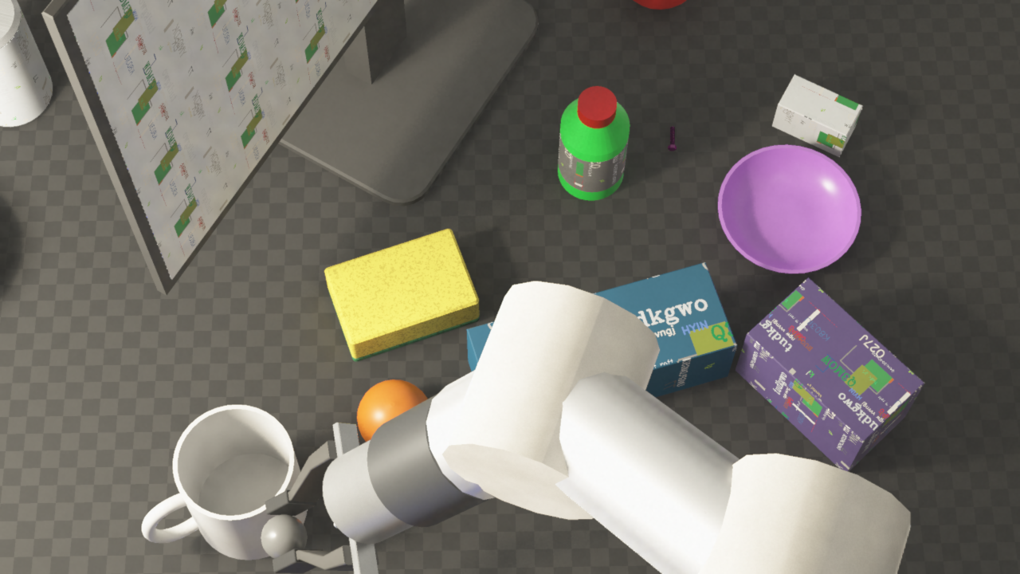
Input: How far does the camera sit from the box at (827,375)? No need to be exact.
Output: 1.4 meters
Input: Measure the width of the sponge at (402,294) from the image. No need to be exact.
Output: 0.1 meters
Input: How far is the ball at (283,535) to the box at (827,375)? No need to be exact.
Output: 0.4 meters
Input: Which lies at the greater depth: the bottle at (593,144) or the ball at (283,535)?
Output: the bottle
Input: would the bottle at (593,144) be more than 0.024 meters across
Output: yep
